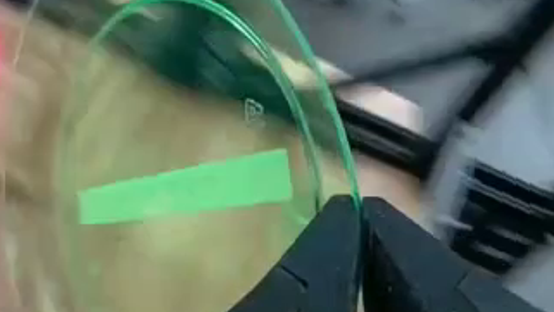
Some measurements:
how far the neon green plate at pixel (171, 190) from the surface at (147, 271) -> Best guess: 2.7 centimeters.
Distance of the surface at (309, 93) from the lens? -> 15.3 centimeters.
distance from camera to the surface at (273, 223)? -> It's roughly 15.7 centimeters from the lens.
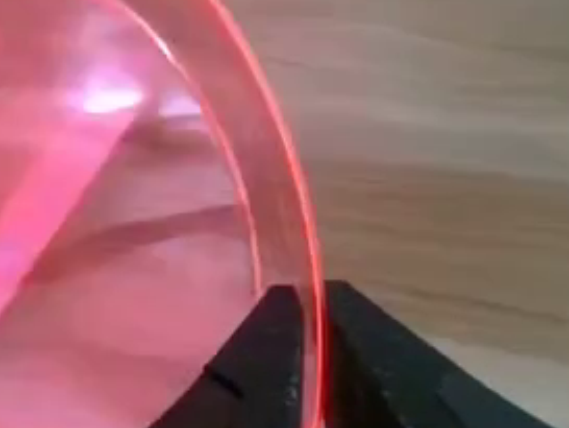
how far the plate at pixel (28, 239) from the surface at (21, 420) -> Best guess: 4.4 centimeters.
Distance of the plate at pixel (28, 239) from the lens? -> 15.0 centimeters.
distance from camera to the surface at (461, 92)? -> It's roughly 12.3 centimeters from the lens.
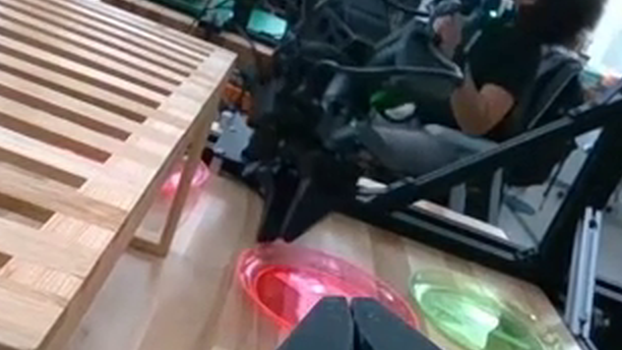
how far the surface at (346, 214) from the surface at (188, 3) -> Best guess: 153.9 centimeters.
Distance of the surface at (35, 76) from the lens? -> 27.5 centimeters.
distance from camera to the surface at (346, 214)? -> It's roughly 80.5 centimeters from the lens.
